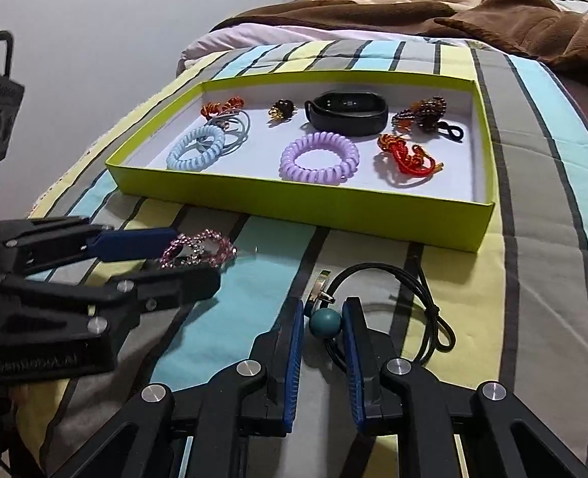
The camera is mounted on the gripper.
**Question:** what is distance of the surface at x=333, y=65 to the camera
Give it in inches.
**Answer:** About 13.2 inches

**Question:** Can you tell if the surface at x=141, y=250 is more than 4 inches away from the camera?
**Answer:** Yep

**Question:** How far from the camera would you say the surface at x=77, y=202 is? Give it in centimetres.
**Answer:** About 26.2 centimetres

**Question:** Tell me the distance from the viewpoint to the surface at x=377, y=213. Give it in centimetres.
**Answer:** About 14.5 centimetres

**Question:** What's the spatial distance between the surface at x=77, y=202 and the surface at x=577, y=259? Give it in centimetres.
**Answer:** About 40.5 centimetres

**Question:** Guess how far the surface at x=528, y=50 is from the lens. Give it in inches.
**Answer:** About 15.1 inches

